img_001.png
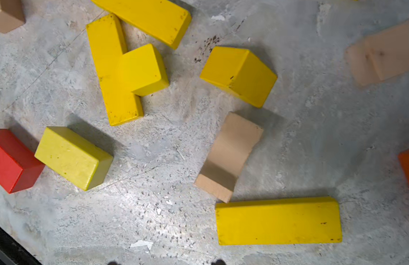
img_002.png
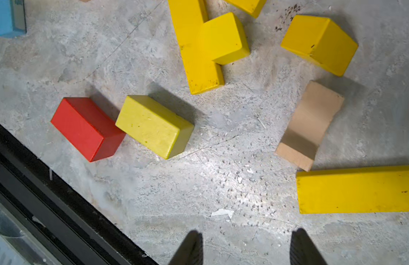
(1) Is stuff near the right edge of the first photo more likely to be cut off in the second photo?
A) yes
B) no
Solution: A)
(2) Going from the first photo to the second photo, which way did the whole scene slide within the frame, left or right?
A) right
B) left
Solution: A)
